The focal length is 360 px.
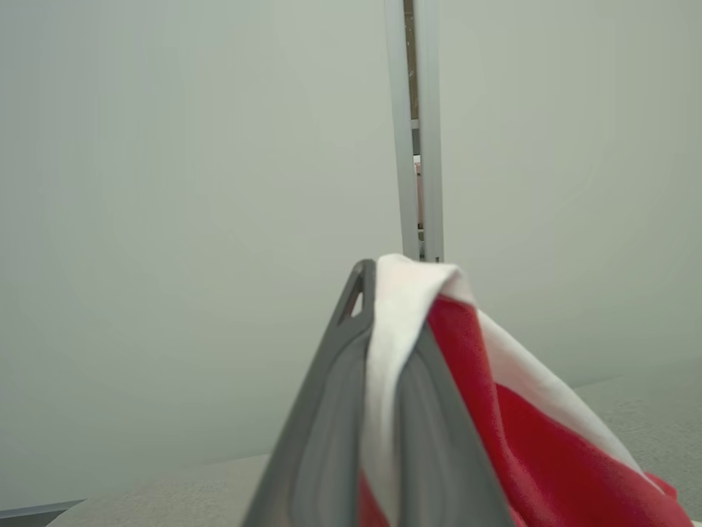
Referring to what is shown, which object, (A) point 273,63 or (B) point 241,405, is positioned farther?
(B) point 241,405

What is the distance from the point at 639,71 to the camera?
0.61 m

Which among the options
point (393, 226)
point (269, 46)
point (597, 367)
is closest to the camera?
point (269, 46)

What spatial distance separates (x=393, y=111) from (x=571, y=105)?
33.1 cm

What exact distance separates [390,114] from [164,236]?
0.45m

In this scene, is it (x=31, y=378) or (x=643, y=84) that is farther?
(x=31, y=378)

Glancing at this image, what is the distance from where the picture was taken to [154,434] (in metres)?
0.75

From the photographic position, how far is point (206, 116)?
0.58 meters

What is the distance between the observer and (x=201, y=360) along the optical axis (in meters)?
0.71

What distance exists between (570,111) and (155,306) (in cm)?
84.3

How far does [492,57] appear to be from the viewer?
58.4 cm

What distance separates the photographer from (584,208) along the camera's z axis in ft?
2.22

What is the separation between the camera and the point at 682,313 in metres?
0.77

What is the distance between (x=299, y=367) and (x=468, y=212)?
453 mm

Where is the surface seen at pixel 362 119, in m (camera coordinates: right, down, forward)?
(0.020, -0.246, 0.599)

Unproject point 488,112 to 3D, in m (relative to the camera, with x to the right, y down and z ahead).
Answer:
(0.243, -0.268, 0.610)

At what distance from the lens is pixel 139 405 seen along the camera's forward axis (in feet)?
2.40

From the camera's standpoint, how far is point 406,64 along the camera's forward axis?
0.58 meters

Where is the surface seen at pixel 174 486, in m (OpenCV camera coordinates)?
(-0.208, 0.264, 0.430)

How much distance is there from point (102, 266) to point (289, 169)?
377mm

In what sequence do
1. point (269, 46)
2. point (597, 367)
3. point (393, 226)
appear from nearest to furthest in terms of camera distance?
point (269, 46) < point (393, 226) < point (597, 367)

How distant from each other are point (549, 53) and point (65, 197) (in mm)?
867

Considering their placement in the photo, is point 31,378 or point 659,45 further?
point 31,378
